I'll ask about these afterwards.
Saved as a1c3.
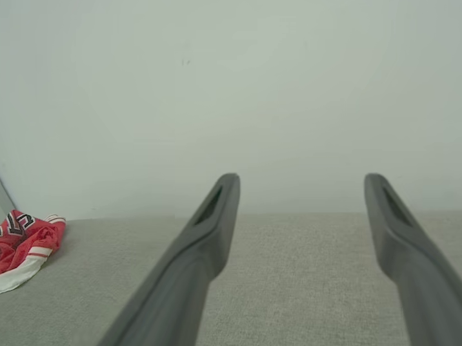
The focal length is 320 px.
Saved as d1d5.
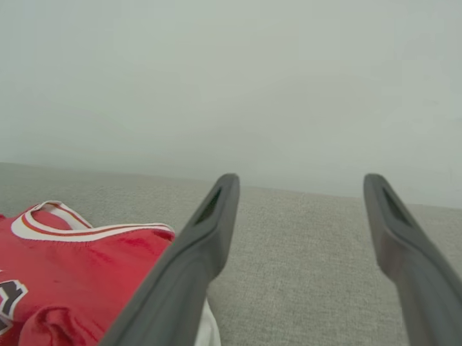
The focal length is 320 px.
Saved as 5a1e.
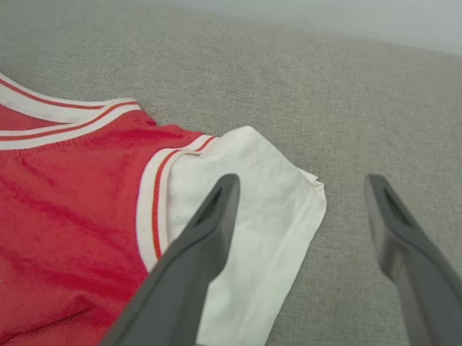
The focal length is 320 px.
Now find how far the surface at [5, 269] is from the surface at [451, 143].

about 33.8 cm

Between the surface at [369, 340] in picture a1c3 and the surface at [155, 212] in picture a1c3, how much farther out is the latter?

about 57.6 cm

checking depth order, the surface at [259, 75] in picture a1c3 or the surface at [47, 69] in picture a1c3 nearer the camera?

the surface at [259, 75] in picture a1c3

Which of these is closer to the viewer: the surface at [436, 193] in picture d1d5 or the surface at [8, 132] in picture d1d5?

the surface at [436, 193] in picture d1d5

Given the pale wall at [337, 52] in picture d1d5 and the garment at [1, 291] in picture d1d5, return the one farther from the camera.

the pale wall

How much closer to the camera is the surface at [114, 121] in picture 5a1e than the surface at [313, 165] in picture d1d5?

31.4 cm

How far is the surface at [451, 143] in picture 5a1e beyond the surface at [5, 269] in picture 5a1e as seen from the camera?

about 5.1 cm

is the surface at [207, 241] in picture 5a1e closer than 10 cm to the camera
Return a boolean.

true

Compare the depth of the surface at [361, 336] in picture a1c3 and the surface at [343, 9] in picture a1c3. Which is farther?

the surface at [343, 9] in picture a1c3

